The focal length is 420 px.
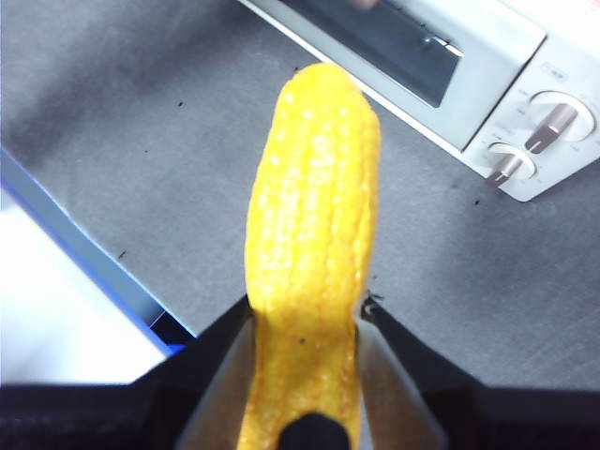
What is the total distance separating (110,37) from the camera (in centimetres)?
44.5

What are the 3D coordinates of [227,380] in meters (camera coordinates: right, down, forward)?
(-0.018, 0.034, 0.093)

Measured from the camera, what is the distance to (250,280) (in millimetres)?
116

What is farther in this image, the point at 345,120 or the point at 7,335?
the point at 7,335

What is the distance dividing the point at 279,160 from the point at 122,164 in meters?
0.35

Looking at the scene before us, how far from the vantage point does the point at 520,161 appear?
0.29m

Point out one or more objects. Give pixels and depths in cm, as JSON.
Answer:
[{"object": "desk", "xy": [112, 112], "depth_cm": 42.7}]

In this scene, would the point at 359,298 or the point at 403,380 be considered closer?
the point at 403,380

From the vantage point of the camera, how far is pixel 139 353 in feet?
1.25

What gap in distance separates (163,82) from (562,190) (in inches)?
15.41

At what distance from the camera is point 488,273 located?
0.37m

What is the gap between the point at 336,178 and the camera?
0.11m

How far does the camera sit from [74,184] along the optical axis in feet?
1.36

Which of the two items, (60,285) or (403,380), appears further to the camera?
(60,285)

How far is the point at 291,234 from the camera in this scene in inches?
4.36

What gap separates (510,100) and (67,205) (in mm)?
391

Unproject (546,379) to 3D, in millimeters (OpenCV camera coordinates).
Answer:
(196, 128, 349)

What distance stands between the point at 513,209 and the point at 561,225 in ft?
0.14
